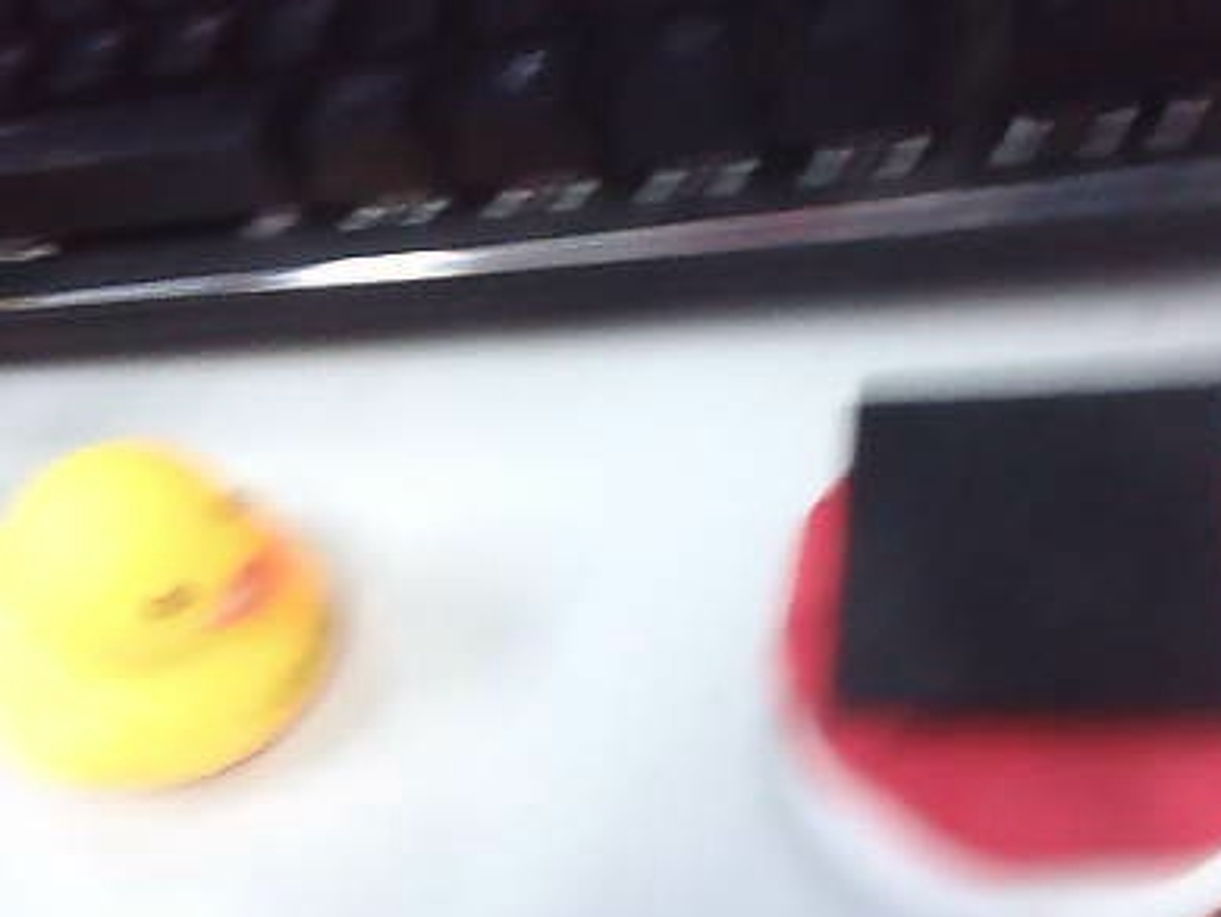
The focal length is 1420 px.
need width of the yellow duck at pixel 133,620 0.043 m
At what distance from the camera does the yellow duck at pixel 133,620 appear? 0.174 m
